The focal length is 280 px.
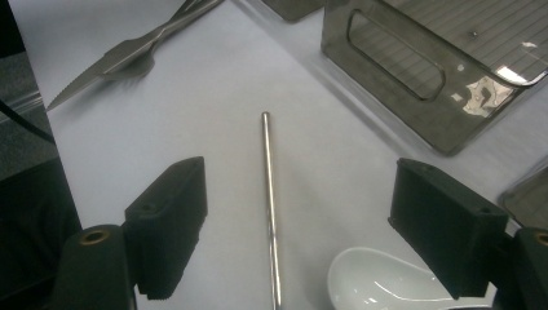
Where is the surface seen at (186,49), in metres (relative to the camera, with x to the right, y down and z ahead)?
(-0.086, -0.105, 0.278)

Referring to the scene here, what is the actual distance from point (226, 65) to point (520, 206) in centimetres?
24.6

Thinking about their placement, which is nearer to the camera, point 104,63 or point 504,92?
point 504,92

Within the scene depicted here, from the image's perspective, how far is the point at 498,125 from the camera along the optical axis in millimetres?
218

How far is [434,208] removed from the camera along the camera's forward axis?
0.08 metres

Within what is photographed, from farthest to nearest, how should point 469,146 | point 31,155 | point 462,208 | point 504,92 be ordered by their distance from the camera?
point 31,155, point 469,146, point 504,92, point 462,208

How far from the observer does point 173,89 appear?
9.94 inches

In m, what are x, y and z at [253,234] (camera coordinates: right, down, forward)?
(-0.013, 0.052, 0.186)

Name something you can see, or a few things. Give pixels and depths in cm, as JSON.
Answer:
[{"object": "white spoon", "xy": [381, 284], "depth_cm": 16.7}]

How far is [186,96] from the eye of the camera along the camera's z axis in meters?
0.25

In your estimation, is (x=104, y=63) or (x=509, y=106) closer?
(x=509, y=106)

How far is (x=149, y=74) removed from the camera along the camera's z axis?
0.865 feet

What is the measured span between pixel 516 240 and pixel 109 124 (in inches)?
10.40

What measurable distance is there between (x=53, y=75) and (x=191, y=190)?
0.28 meters

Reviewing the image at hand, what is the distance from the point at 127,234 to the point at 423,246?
0.270ft

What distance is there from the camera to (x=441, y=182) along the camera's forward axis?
0.265 ft

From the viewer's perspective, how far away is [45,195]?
0.967ft

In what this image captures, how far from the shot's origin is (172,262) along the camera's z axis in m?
0.07
